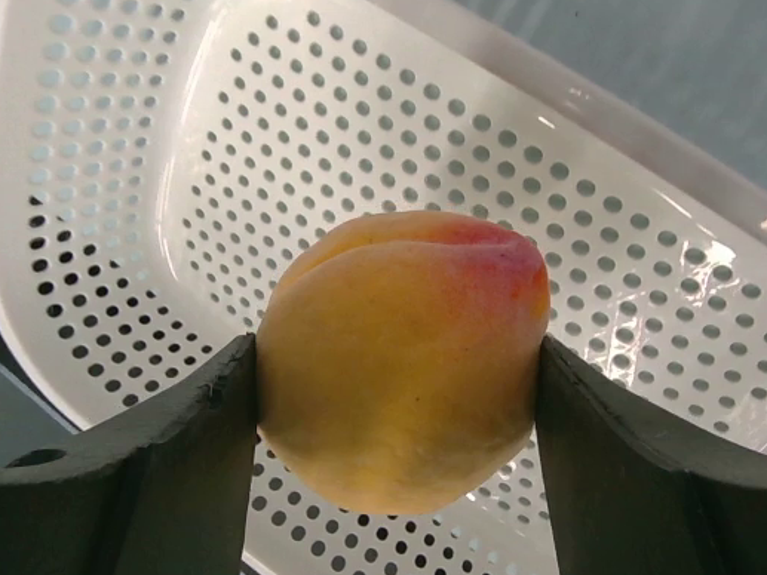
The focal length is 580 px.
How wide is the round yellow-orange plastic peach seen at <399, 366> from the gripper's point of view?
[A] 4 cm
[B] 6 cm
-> B
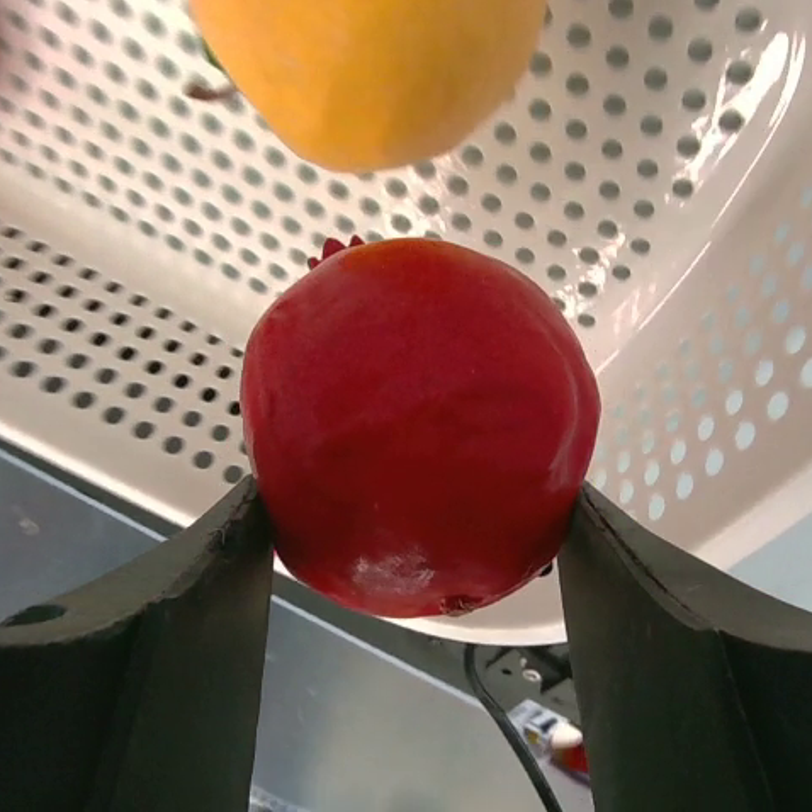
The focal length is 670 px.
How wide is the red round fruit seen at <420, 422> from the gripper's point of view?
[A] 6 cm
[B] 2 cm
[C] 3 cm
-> A
